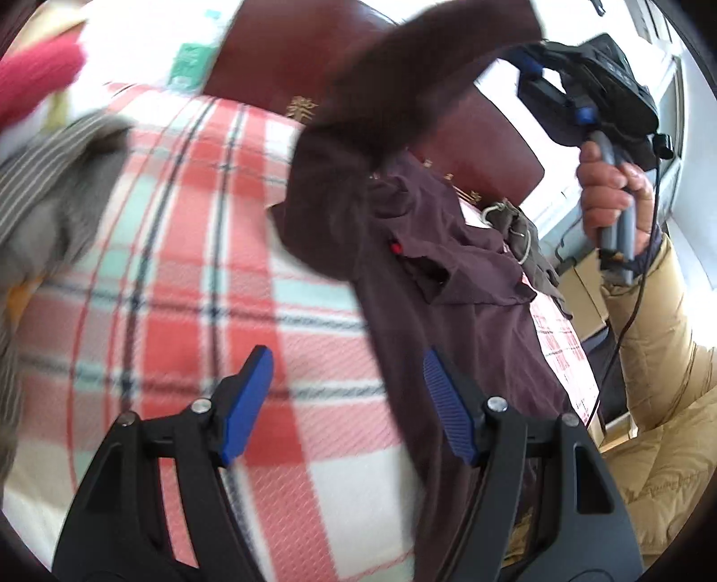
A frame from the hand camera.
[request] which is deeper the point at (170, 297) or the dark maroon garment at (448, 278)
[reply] The dark maroon garment at (448, 278).
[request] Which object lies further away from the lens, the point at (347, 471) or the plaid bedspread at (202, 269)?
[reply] The plaid bedspread at (202, 269).
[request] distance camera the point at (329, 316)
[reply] Around 19.5 centimetres.
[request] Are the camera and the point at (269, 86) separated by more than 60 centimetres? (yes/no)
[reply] No.
